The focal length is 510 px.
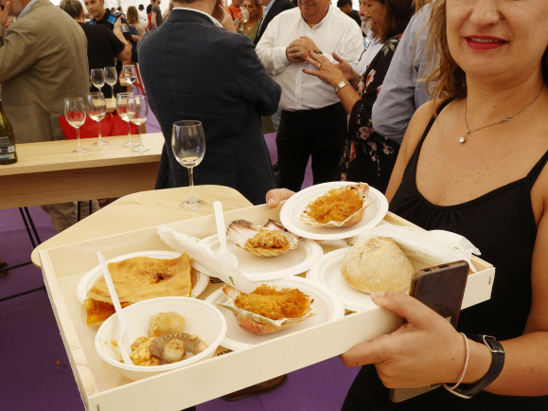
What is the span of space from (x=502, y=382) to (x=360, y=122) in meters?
2.07

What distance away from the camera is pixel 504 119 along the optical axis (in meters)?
1.09

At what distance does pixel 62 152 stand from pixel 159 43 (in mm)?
949

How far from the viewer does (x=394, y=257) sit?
889mm

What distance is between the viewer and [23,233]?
4554 mm

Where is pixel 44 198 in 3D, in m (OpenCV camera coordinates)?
(-1.32, -0.04, 3.08)

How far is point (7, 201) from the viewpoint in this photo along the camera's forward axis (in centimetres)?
303

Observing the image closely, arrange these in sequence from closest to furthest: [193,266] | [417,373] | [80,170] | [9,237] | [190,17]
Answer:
[417,373] → [193,266] → [190,17] → [80,170] → [9,237]

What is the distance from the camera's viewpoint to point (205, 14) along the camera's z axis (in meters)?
2.50

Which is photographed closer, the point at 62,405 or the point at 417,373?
the point at 417,373

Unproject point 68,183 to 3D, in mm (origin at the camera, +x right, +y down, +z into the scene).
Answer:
(-1185, -127, 3079)

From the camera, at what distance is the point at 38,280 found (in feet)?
12.2

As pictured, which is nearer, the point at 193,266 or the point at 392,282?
the point at 392,282

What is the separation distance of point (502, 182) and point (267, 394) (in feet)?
6.08

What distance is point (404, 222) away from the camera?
109 cm

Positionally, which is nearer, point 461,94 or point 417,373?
point 417,373

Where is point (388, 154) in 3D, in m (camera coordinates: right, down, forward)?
(0.62, -0.27, 2.72)

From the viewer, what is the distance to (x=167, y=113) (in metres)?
2.62

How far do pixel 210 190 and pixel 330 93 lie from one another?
1998mm

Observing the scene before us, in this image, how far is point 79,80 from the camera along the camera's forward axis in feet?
12.7

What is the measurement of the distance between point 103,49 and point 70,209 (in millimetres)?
2542

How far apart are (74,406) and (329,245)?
1.96 metres

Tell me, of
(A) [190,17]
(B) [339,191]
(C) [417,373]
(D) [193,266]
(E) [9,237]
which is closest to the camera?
(C) [417,373]
